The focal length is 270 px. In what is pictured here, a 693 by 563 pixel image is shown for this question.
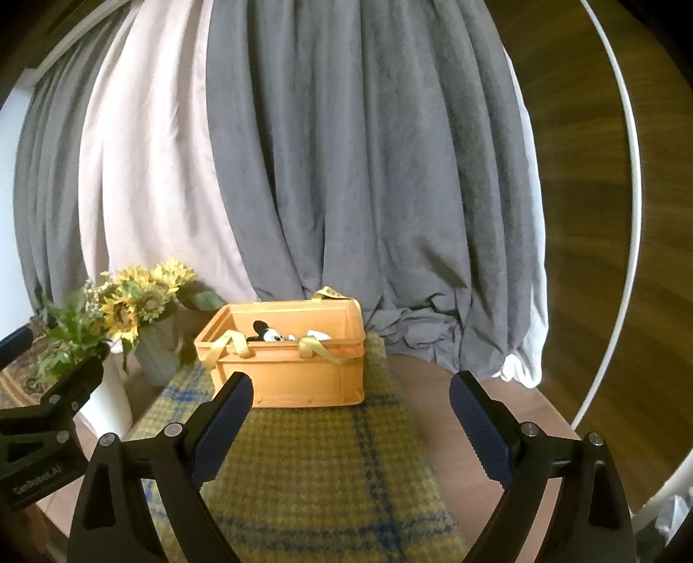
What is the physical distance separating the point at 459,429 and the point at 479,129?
1.708 feet

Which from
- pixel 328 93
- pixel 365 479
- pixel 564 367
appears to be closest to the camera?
pixel 365 479

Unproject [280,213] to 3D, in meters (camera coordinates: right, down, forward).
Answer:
(-0.144, -0.174, 0.521)

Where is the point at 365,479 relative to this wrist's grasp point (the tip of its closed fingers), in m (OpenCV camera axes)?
(0.020, 0.216, 0.180)

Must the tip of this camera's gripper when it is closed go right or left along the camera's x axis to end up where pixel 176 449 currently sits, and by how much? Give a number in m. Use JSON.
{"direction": "left", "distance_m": 0.051}

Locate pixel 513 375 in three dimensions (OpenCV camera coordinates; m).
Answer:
(0.365, 0.174, 0.500)

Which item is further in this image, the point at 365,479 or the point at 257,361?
the point at 257,361

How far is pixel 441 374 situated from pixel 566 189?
47.1 centimetres

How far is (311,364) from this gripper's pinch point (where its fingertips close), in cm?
31.0

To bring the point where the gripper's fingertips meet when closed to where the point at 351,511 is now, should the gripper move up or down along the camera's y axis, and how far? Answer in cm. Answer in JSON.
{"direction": "down", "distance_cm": 23.5}

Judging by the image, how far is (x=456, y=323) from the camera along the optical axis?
59.4 cm

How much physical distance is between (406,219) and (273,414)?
44.9 centimetres

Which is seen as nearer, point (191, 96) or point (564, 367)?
point (564, 367)

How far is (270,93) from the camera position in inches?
15.95

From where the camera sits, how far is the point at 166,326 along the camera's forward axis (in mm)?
450

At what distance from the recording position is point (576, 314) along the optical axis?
359mm

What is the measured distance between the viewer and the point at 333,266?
56.3 cm

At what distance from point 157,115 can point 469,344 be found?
35.79 inches

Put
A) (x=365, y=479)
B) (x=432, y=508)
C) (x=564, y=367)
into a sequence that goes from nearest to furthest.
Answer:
1. (x=432, y=508)
2. (x=365, y=479)
3. (x=564, y=367)

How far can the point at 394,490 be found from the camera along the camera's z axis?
29.0cm

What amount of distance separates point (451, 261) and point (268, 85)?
1.716 ft

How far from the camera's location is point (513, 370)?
49.8 centimetres

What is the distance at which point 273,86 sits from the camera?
0.395 m

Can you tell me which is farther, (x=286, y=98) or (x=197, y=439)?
(x=286, y=98)

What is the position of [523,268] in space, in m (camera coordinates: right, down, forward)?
(0.321, -0.055, 0.419)

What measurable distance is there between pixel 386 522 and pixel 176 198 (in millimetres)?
706

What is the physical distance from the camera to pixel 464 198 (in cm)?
45.3
